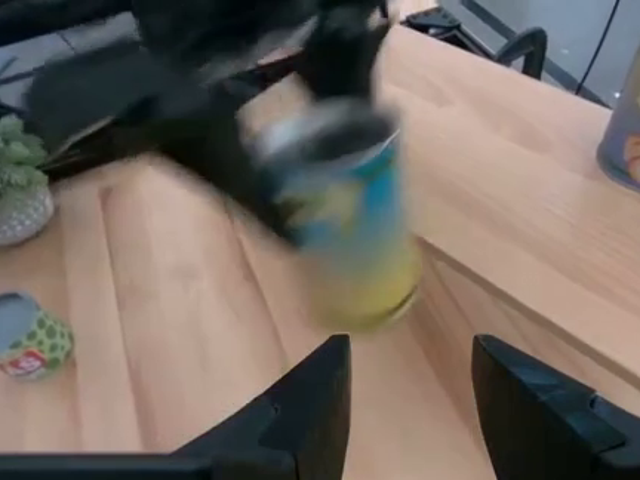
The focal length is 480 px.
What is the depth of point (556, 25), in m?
2.333
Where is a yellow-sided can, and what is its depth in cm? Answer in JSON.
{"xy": [328, 150], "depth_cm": 20.0}
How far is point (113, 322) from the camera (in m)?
0.475
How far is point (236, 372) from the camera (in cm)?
43.5
